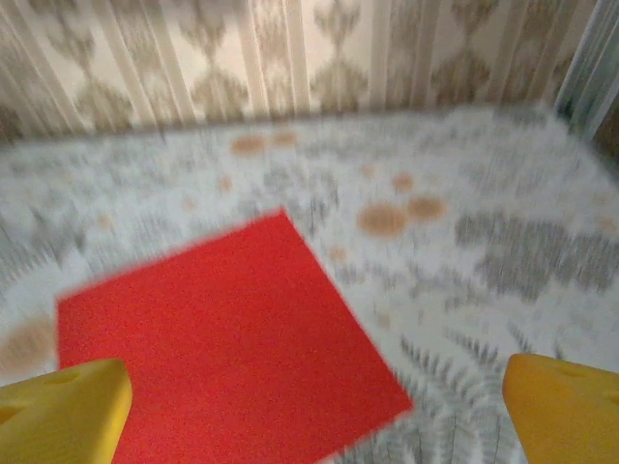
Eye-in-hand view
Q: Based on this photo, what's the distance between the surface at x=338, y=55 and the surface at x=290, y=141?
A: I'd say 10.9 centimeters.
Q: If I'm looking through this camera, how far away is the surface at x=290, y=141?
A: The surface at x=290, y=141 sits about 41.7 centimeters away.
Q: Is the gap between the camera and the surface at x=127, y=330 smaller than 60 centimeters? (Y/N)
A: Y.
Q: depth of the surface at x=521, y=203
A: About 32.8 centimeters.
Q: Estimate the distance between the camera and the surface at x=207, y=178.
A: Somewhere near 38.3 centimeters.
